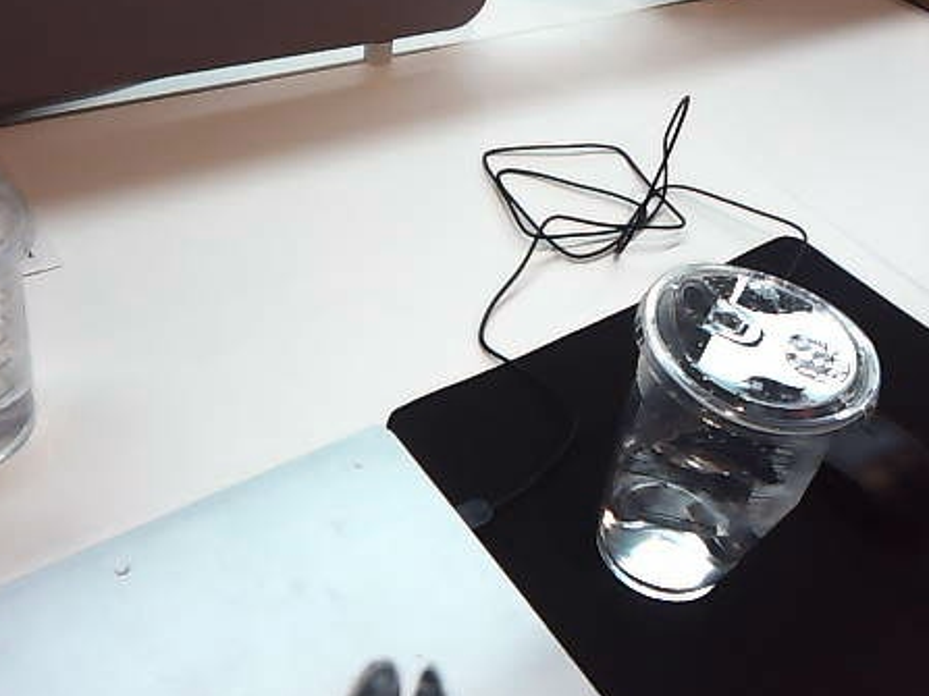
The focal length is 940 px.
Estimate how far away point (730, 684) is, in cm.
42.1
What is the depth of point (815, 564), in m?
0.478
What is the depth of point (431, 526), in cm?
44.1
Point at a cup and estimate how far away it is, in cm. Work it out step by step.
Pixel: (755, 368)
Opposite edges: (624, 419), (824, 456)
Size in pixels = sqrt((824 - 624)^2 + (456 - 419)^2) = 203 px
Real size ≈ 7.9 cm
Depth = focal length * real size / size in pixels = 940 * 7.9 / 203 = 36.6 cm
